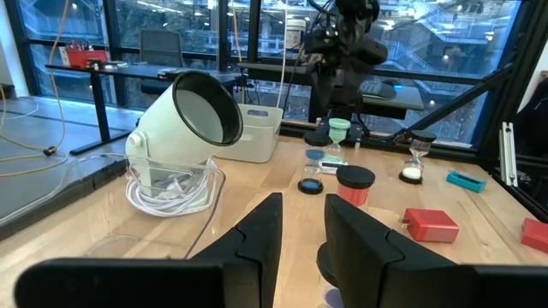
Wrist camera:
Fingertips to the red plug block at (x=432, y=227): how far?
0.340 m.
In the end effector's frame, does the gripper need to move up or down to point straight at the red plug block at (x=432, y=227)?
Down.
